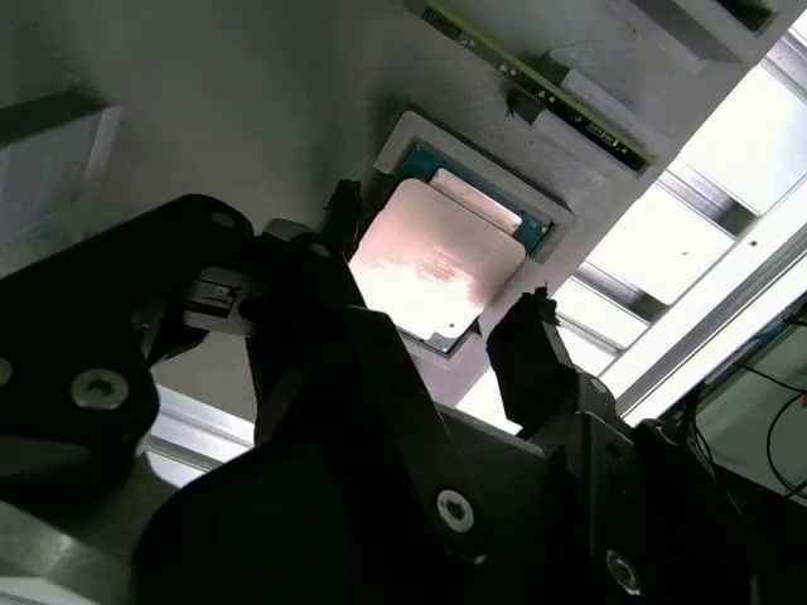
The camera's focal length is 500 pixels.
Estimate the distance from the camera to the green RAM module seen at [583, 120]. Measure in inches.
4.5
